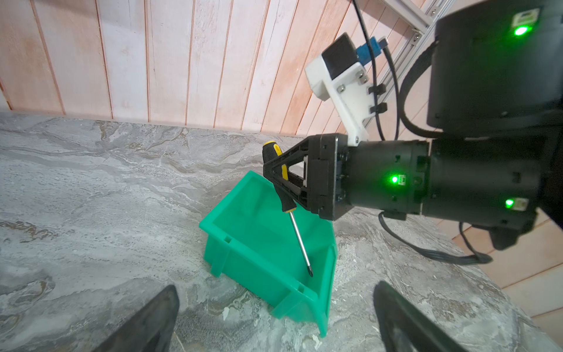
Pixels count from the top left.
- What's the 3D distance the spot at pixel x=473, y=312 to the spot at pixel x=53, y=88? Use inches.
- 33.5 in.
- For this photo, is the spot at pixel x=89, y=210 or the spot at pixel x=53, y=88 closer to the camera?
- The spot at pixel x=89, y=210.
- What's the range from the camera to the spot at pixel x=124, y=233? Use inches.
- 9.9 in.
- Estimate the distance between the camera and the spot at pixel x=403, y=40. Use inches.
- 23.5 in.
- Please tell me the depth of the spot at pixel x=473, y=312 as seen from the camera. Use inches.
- 14.8 in.
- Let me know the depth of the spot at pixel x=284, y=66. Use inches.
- 19.6 in.
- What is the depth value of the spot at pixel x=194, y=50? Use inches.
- 15.5 in.
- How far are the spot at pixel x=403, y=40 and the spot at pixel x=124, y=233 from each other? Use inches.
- 32.1 in.
